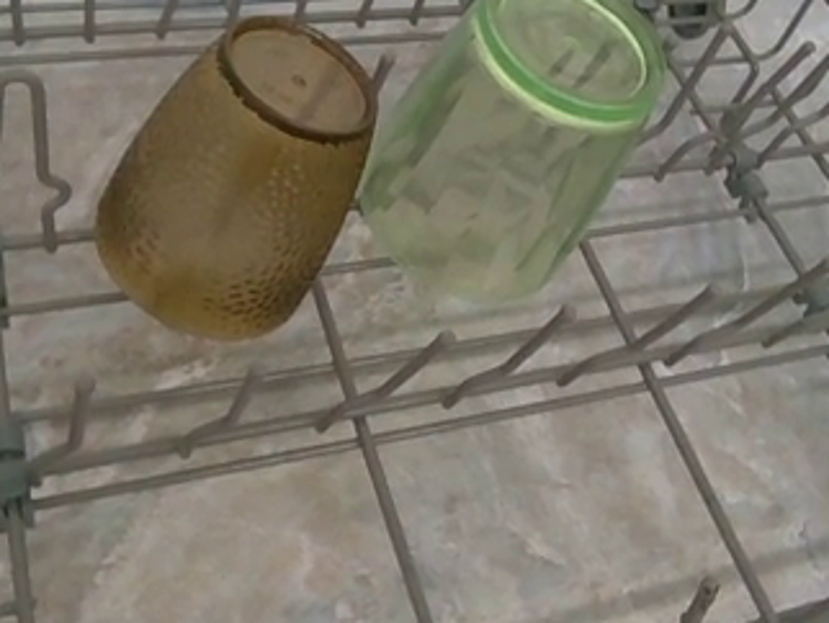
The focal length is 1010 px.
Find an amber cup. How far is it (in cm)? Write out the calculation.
Pixel: (238, 178)
Edges: (162, 322), (318, 31)
Size in pixels = √((318 − 162)² + (322 − 31)²) = 330 px
Physical size ≈ 9.8 cm
Depth = focal length × physical size ÷ size in pixels = 1010 × 9.8 ÷ 330 = 30.0 cm
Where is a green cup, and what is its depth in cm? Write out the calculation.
Pixel: (511, 130)
Edges: (420, 73), (606, 197)
Size in pixels = √((606 − 420)² + (197 − 73)²) = 224 px
Physical size ≈ 7.2 cm
Depth = focal length × physical size ÷ size in pixels = 1010 × 7.2 ÷ 224 = 32.5 cm
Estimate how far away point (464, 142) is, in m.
0.31
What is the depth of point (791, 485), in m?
0.39
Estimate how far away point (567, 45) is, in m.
0.31
